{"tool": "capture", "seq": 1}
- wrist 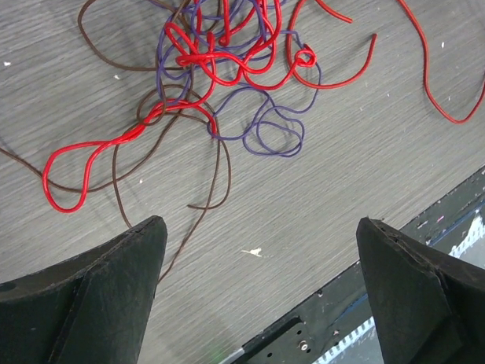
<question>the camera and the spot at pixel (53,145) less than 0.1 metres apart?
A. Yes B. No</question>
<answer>B. No</answer>
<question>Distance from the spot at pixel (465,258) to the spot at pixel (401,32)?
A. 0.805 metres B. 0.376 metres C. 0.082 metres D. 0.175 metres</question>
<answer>B. 0.376 metres</answer>
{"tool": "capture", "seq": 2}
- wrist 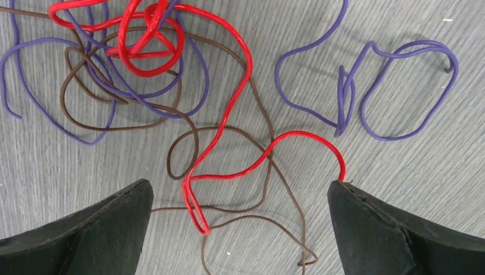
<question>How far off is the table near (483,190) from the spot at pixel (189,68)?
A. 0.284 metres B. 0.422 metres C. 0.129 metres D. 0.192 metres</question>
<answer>D. 0.192 metres</answer>
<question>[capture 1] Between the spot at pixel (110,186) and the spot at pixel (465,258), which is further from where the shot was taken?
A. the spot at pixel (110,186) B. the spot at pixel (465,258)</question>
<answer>B. the spot at pixel (465,258)</answer>
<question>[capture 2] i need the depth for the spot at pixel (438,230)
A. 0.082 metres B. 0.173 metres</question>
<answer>A. 0.082 metres</answer>
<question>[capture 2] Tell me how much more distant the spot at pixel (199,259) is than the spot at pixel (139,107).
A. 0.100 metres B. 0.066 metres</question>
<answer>B. 0.066 metres</answer>
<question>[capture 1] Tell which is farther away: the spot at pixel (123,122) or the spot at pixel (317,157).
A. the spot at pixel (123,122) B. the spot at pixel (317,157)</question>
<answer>B. the spot at pixel (317,157)</answer>
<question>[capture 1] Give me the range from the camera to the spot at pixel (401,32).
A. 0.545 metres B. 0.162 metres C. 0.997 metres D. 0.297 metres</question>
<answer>D. 0.297 metres</answer>
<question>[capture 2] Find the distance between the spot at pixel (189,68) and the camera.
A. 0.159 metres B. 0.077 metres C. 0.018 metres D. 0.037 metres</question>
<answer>A. 0.159 metres</answer>
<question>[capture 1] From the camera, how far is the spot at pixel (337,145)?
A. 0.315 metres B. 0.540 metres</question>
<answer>A. 0.315 metres</answer>
